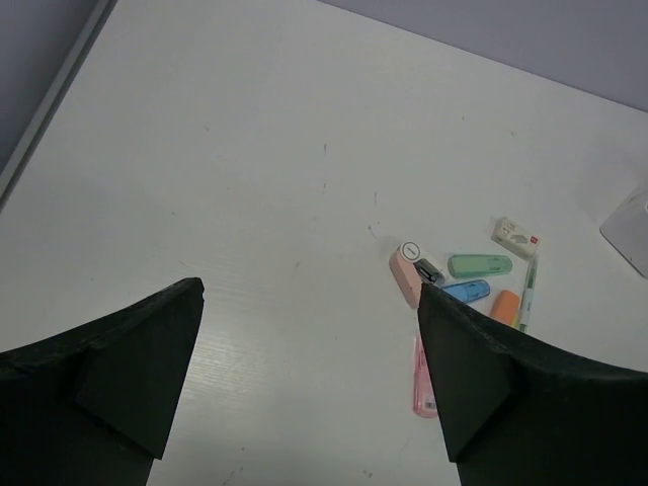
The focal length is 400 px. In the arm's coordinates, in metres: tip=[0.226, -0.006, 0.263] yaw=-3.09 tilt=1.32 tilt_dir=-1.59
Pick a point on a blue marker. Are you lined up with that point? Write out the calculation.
Blue marker: at (471, 291)
Spot straight below the gripper: (249, 372)
Error right in the image ≈ 0.239 m
Error up in the image ≈ 0.095 m
Image right, in the arm's axes = (cos(yaw), sin(yaw)) = (cos(-3.09), sin(-3.09)) = (-0.999, -0.052)
Image up, in the arm's axes = (-sin(yaw), cos(yaw)) = (0.052, -0.999)
Move = error right × image right + error up × image up = 0.239 × (-0.999, -0.052) + 0.095 × (0.052, -0.999) = (-0.234, -0.107) m
Target = tip + move = (0.226, -0.006) + (-0.234, -0.107) = (-0.008, -0.113) m
Distance to move = √((-0.234)² + (-0.107)²) = 0.257 m
Lined up (within 0.02 m)? 0.257 ≥ 0.02, so no
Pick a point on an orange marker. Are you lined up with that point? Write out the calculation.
Orange marker: at (507, 303)
Spot straight below the gripper: (249, 372)
Error right in the image ≈ 0.282 m
Error up in the image ≈ 0.083 m
Image right, in the arm's axes = (cos(yaw), sin(yaw)) = (cos(-3.09), sin(-3.09)) = (-0.999, -0.052)
Image up, in the arm's axes = (-sin(yaw), cos(yaw)) = (0.052, -0.999)
Move = error right × image right + error up × image up = 0.282 × (-0.999, -0.052) + 0.083 × (0.052, -0.999) = (-0.277, -0.098) m
Target = tip + move = (0.226, -0.006) + (-0.277, -0.098) = (-0.051, -0.104) m
Distance to move = √((-0.277)² + (-0.098)²) = 0.294 m
Lined up (within 0.02 m)? 0.294 ≥ 0.02, so no
